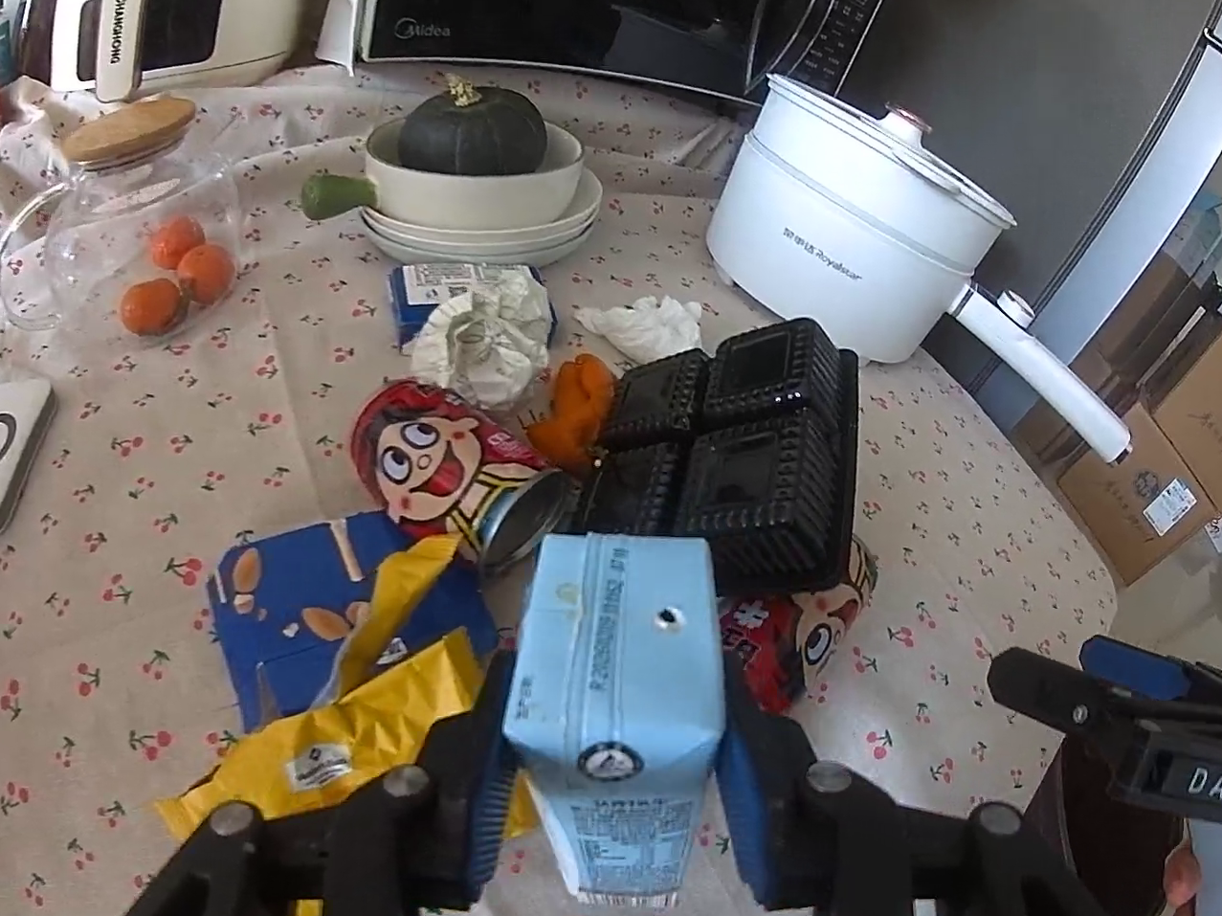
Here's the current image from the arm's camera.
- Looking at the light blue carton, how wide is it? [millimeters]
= 38
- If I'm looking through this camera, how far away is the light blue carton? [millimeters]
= 102
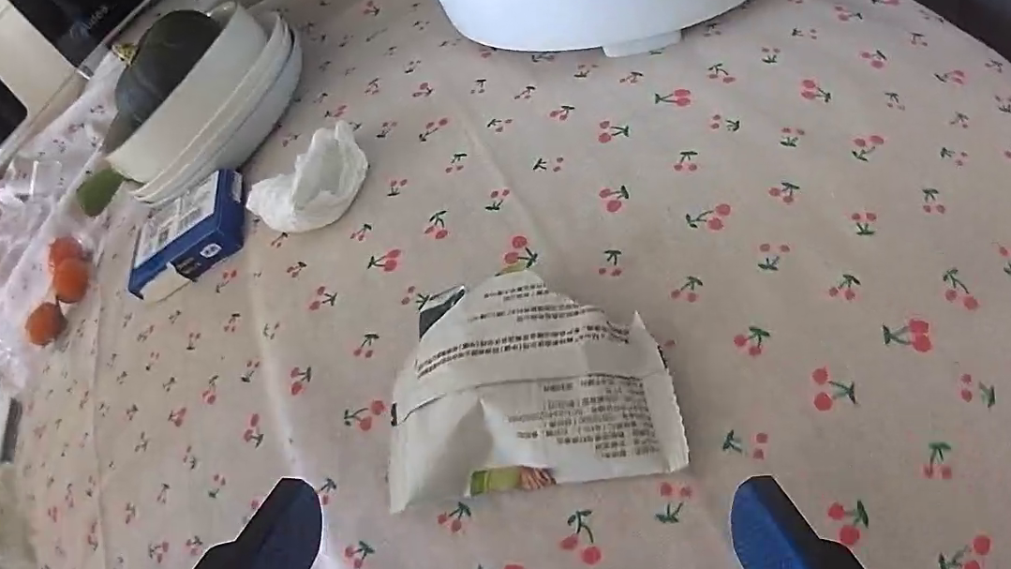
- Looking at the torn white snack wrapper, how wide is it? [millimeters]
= 93
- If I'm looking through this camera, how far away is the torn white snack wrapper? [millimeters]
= 177
